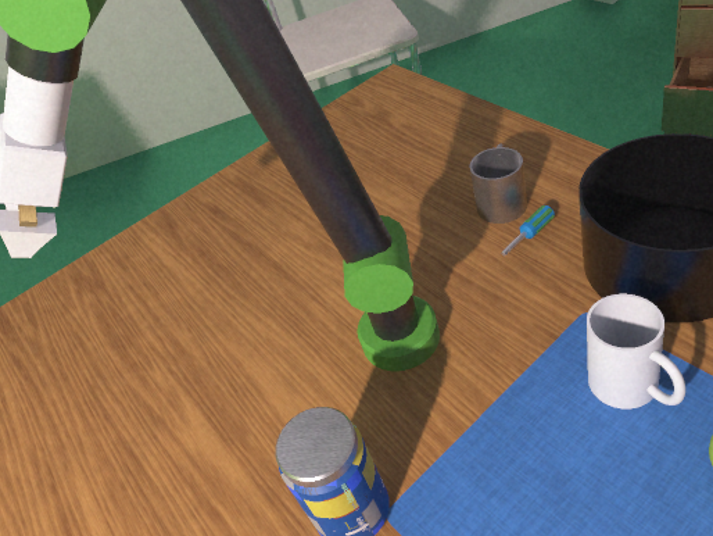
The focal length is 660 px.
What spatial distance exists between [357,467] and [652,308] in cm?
32.2

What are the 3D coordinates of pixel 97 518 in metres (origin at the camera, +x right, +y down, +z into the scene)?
(-0.286, 0.277, 0.748)

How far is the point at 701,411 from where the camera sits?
0.655 m

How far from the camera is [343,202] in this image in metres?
0.629

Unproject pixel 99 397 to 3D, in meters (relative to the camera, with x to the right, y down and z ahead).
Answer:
(-0.335, 0.169, 0.876)

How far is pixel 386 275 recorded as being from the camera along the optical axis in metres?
0.680

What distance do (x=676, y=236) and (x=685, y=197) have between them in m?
0.057

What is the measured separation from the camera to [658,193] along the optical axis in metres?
0.841

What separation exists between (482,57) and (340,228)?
92.68 inches

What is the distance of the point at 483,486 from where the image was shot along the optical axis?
65.9 centimetres

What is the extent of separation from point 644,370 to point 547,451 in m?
0.126

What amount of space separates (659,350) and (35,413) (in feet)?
2.506

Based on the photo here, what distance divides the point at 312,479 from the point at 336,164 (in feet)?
0.907

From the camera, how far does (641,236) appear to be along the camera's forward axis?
0.828 m

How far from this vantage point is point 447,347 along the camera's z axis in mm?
789

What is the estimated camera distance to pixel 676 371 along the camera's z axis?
0.603 m

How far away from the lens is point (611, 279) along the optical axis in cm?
74.2

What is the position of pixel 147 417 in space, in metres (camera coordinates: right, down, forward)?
(-0.258, 0.184, 0.832)
